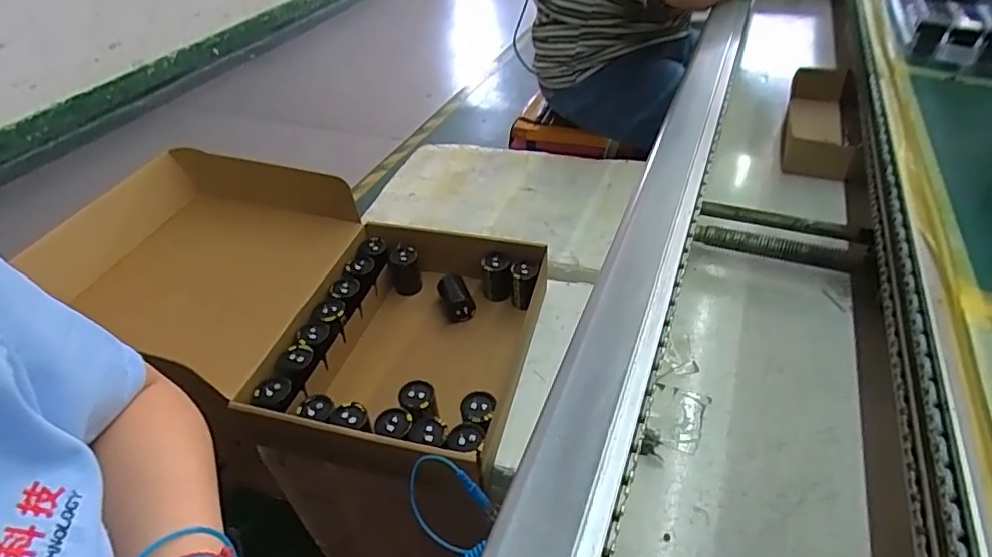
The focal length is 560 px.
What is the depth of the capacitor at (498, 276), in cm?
69.7
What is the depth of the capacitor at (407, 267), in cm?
71.7
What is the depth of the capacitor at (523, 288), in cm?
68.1
